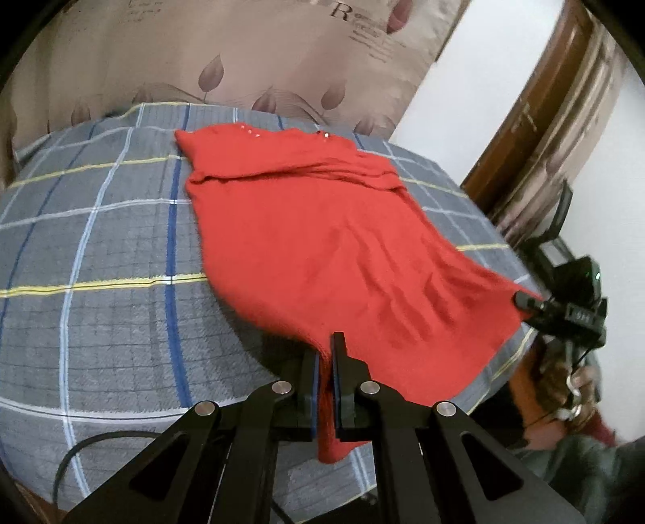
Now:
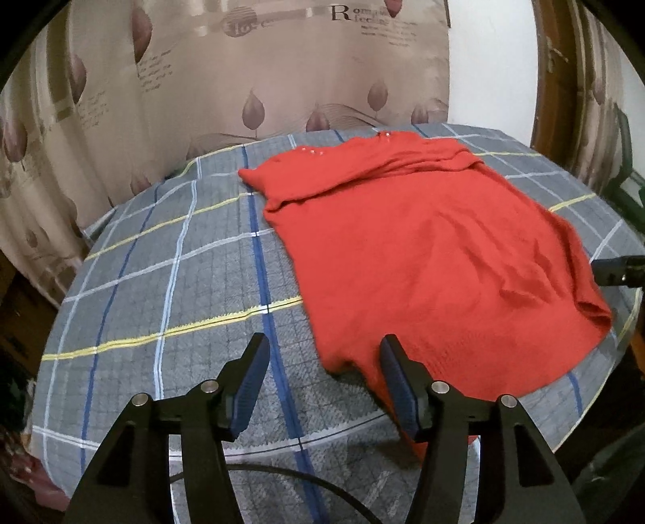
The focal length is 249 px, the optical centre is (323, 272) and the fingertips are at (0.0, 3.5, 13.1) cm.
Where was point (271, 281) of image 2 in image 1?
[179, 254]
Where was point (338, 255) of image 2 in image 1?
[245, 243]
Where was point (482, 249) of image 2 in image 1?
[377, 269]
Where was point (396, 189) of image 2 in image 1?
[315, 192]
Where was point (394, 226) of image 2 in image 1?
[304, 227]
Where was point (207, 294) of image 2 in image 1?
[117, 253]
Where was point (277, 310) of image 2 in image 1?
[180, 283]
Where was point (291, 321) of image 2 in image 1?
[191, 297]
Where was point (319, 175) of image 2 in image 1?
[248, 158]
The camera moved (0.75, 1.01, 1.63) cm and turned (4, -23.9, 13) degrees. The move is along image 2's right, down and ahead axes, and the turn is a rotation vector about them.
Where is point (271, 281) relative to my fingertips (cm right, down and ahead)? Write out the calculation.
In image 1: (179, 254)
Lens distortion: too large to triangulate
Depth ≈ 22.2 cm
Right of the camera = (x - centre x) × depth / focal length = (271 - 323) × 22.2 / 249 = -4.6 cm
Down from the camera = (y - centre y) × depth / focal length = (281 - 272) × 22.2 / 249 = 0.8 cm
From the fingertips = (right, down, depth) - fingertips = (-4.6, 0.8, 22.2) - (0.0, 3.5, 13.1) = (-4.6, -2.7, 9.1) cm
Would closing now pinch that exact spot? no
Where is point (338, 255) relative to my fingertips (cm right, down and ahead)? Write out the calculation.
In image 1: (245, 243)
Lens distortion: too large to triangulate
Depth ≈ 22.8 cm
Right of the camera = (x - centre x) × depth / focal length = (338 - 323) × 22.8 / 249 = 1.4 cm
Down from the camera = (y - centre y) × depth / focal length = (255 - 272) × 22.8 / 249 = -1.6 cm
From the fingertips = (right, down, depth) - fingertips = (1.4, -1.6, 22.8) - (0.0, 3.5, 13.1) = (1.4, -5.1, 9.7) cm
Would closing now pinch that exact spot? no
